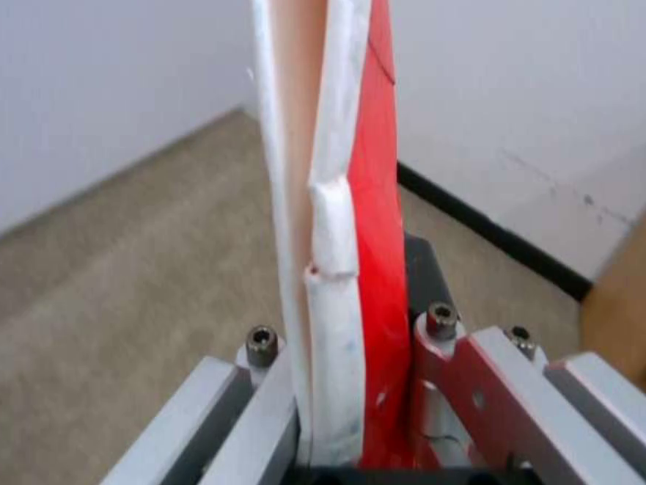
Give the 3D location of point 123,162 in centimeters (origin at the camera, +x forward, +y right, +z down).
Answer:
(83.5, -46.4, -14.1)

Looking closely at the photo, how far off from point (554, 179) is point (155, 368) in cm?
94.0

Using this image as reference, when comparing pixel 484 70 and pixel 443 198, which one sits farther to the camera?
pixel 443 198

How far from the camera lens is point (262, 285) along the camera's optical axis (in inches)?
29.67

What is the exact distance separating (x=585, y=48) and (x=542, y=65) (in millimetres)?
81

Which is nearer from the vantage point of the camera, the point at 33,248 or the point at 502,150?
the point at 33,248

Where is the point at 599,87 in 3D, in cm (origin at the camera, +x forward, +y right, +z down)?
(75.6, 60.7, -25.5)

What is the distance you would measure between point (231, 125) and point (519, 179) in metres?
0.829

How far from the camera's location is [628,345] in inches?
26.40

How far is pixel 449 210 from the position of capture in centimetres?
103.4

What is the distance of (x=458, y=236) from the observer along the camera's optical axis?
99.5 cm

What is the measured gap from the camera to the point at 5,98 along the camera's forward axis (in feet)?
1.974

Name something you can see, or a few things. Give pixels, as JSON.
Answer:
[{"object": "crushed red-white carton", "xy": [344, 191]}]

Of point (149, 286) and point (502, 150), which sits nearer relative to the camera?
point (149, 286)

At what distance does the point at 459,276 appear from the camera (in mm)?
899

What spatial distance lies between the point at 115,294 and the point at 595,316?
105.0 cm

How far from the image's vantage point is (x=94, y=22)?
0.678 m

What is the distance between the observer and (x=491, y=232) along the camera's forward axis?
0.992 meters
